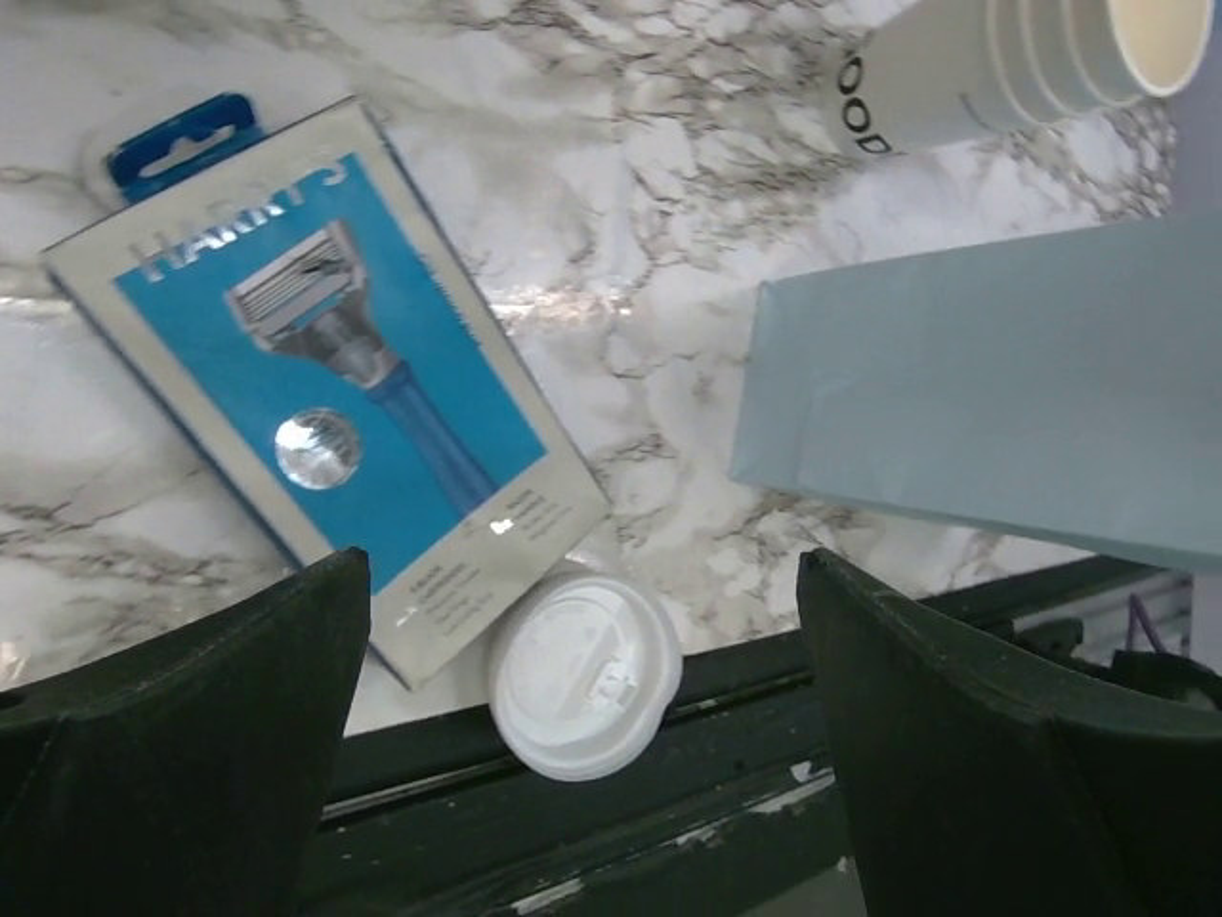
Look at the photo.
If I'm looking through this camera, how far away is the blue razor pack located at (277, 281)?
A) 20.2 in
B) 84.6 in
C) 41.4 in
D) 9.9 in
D)
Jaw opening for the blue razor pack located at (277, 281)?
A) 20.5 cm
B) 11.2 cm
B)
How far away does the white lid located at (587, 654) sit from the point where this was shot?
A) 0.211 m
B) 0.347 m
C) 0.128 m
B)
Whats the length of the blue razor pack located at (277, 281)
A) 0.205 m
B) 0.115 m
A)
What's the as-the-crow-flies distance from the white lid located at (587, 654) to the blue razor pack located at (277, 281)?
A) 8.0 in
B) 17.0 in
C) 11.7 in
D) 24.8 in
A)
